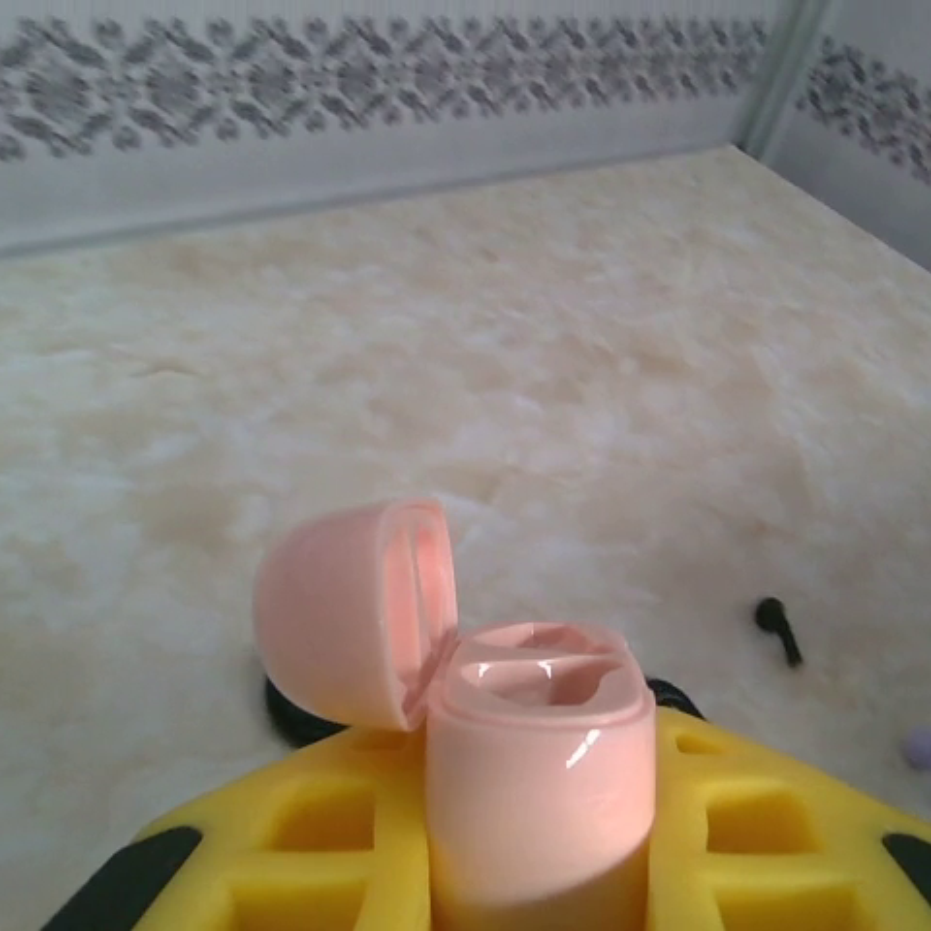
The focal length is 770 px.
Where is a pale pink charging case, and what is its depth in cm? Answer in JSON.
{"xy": [536, 712], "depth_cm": 6.1}
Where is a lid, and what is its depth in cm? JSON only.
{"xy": [355, 596], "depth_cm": 6.5}
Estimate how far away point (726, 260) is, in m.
0.584
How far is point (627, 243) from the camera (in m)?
0.569
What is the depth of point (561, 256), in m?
0.533
